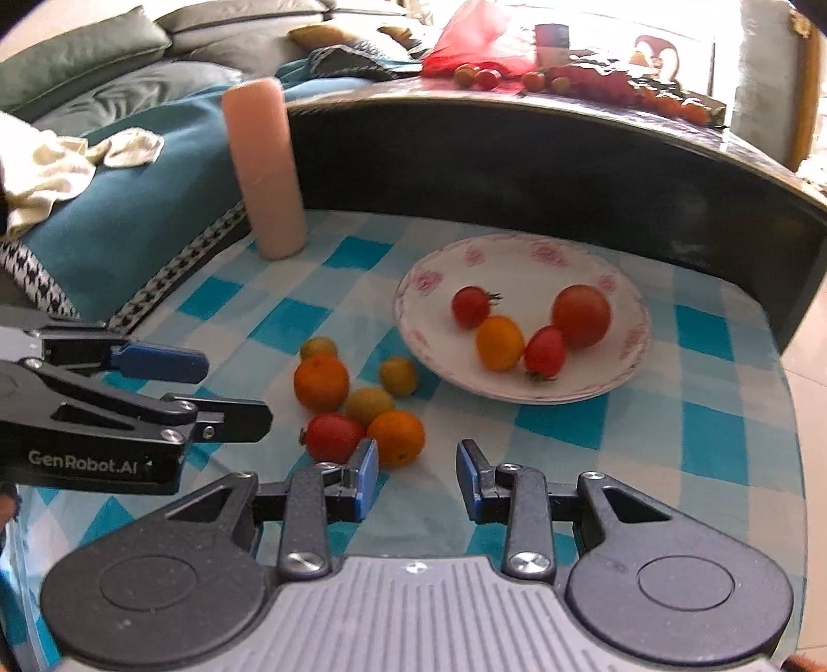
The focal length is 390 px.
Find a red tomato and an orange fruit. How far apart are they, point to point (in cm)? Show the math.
Red tomato: pixel (334, 437), depth ≈ 20.6 cm
Orange fruit: pixel (499, 336), depth ≈ 23.5 cm
Offset in the image plane ≈ 11.2 cm
Depth offset = 23.5 − 20.6 = 2.9 cm
Straight-line distance = √(offset in the image plane² + depth offset²) = √(11.2² + 2.9²) = 11.6 cm
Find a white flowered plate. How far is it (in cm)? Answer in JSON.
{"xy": [631, 331], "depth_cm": 23.9}
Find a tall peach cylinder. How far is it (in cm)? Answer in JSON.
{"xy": [266, 168], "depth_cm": 30.9}
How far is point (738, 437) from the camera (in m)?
0.191
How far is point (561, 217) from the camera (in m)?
0.339
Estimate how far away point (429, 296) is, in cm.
29.4
